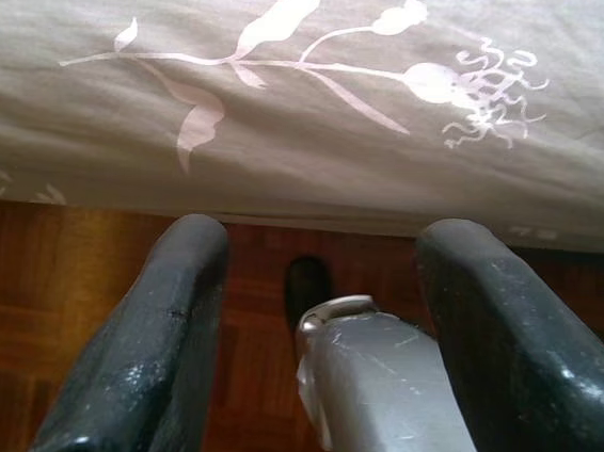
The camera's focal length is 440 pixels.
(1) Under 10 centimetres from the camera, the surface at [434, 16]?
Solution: nope
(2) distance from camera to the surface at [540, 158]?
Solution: roughly 23.1 centimetres
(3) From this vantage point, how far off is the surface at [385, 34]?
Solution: roughly 22.2 centimetres
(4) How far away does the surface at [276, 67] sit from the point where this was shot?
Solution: roughly 22.3 centimetres
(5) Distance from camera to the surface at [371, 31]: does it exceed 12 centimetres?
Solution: yep
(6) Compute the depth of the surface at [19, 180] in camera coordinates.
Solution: roughly 32.6 centimetres
